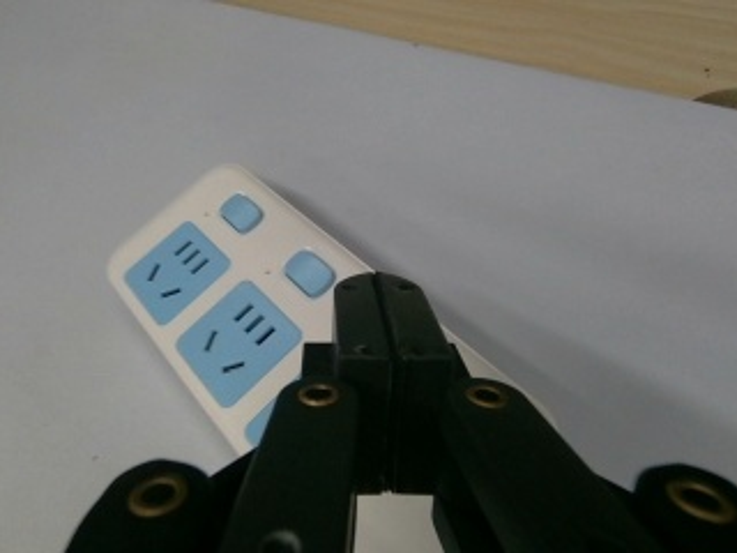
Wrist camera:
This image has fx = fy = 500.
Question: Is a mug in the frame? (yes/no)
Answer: No.

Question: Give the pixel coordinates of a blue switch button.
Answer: [309, 275]

